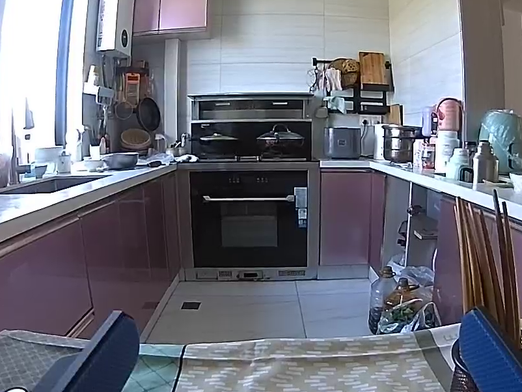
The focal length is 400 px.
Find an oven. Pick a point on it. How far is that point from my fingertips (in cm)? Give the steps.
Where the fingertips would meet: at (297, 303), depth: about 13.1 cm
Oven: at (250, 225), depth: about 252.4 cm
Forward = object depth - fingertip depth = 252.4 - 13.1 = 239.3 cm
Right of the fingertips: about -30.3 cm
Down from the fingertips: about 13.2 cm
Distance = sqrt(forward^2 + right^2 + down^2) = sqrt(239.3^2 + (-30.3)^2 + 13.2^2) = 241.6 cm
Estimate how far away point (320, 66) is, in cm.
289.3
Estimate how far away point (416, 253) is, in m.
1.849
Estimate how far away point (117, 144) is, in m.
2.589
